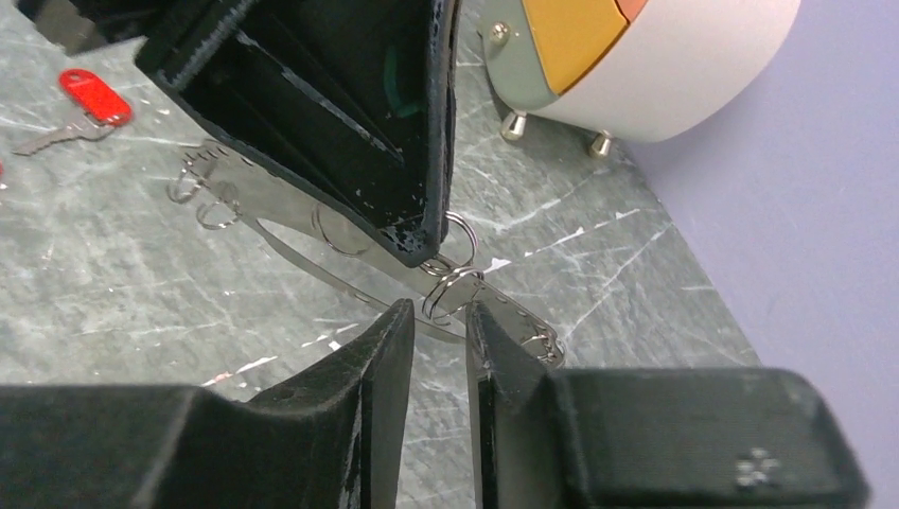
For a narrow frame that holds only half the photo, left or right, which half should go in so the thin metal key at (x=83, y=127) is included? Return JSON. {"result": "left"}
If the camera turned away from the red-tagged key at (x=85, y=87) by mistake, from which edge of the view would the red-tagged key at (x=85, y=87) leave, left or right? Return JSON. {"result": "left"}
